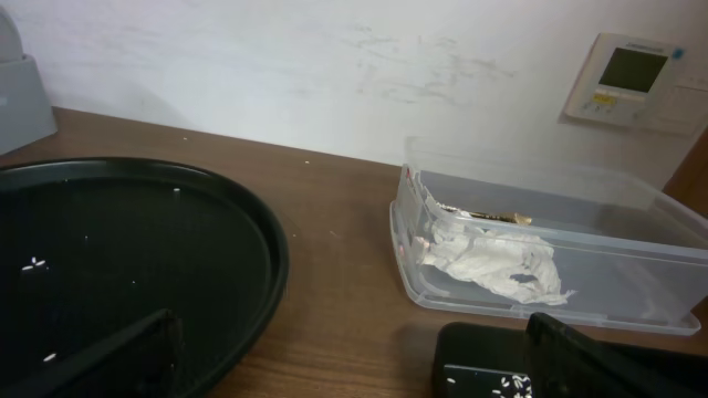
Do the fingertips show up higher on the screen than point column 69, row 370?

Yes

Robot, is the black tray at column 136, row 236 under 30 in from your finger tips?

Yes

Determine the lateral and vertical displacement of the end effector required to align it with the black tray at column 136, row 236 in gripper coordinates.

8.6 in left, 4.5 in down

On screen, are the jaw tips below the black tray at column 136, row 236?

Yes

